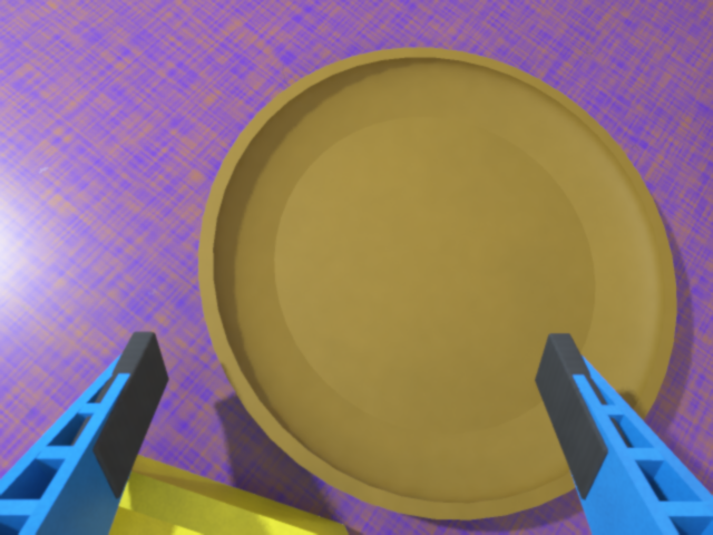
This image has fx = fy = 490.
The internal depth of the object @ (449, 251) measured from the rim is 1.1 centimeters.
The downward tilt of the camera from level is 73 degrees.
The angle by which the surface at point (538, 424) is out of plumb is 73 degrees.
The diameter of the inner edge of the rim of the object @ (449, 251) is 15.4 centimeters.
